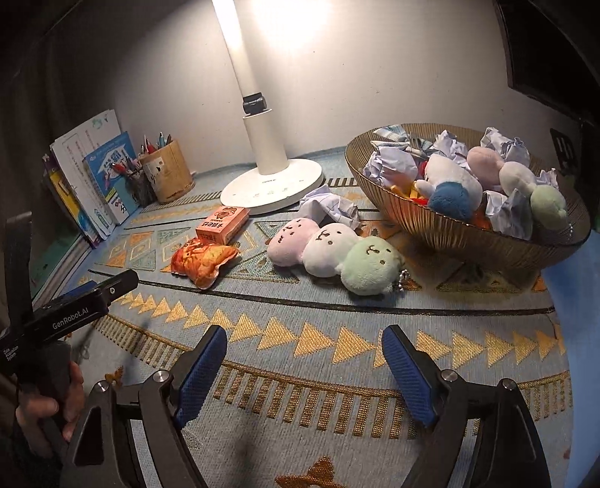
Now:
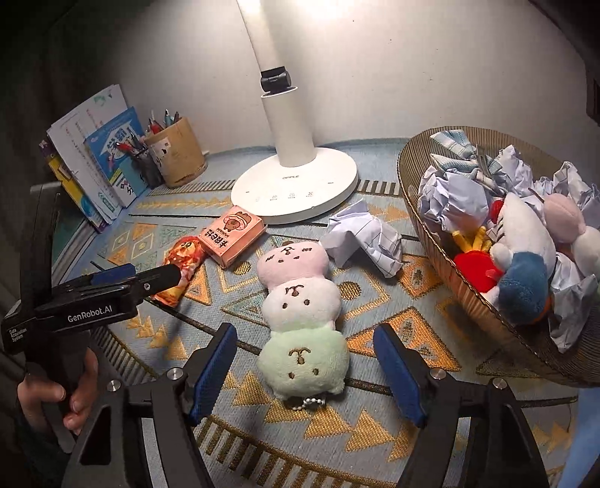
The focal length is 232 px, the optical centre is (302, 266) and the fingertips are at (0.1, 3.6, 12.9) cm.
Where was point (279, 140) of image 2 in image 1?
[259, 153]
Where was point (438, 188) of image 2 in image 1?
[376, 159]
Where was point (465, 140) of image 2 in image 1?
[402, 131]
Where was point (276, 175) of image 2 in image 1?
[257, 181]
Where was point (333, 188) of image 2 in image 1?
[303, 183]
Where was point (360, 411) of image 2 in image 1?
[339, 327]
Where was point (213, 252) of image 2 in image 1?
[213, 233]
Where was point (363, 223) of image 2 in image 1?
[325, 196]
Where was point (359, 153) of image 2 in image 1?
[324, 161]
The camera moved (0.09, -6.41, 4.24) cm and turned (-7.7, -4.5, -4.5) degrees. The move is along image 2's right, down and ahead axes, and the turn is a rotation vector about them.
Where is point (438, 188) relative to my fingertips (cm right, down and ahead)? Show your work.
In image 1: (376, 159)
Lens distortion: large, but it has little effect on this depth
With the camera's turn undone = (376, 159) rotated by (7.7, 4.5, 4.5) degrees = (414, 122)
Shift in y = 122 - 188 = -66 px
Pixels from centre = 122 - 266 = -144 px
Depth = (focal length * move down - pixels from centre * move ahead) / shift = (232 * (-6.41) - (-144) * 4.24) / (-66) = (-1487.12 - (-610.56)) / (-66) = -876.56 / (-66) = 13.3 cm
Right of the camera: about 9.4 cm
Down from the camera: about -5.4 cm
Offset = (right, down, depth) - fingertips = (9.4, -5.4, 13.3) - (0.1, 3.6, 12.9) = (9.3, -9.0, 0.4) cm
Is that point where the fingertips would close? no
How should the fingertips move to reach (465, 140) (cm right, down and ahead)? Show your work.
In image 1: (402, 131)
Lens distortion: large, but it has little effect on this depth
With the camera's turn undone = (402, 131) rotated by (7.7, 4.5, 4.5) degrees = (449, 89)
Shift in y = 89 - 140 = -51 px
Pixels from centre = 89 - 266 = -177 px
Depth = (focal length * move down - pixels from centre * move ahead) / shift = (232 * (-6.41) - (-177) * 4.24) / (-51) = (-1487.12 - (-750.48)) / (-51) = -736.64 / (-51) = 14.4 cm
Right of the camera: about 14.4 cm
Down from the camera: about -11.0 cm
Offset = (right, down, depth) - fingertips = (14.4, -11.0, 14.4) - (0.1, 3.6, 12.9) = (14.3, -14.6, 1.5) cm
Is that point where the fingertips would close? no
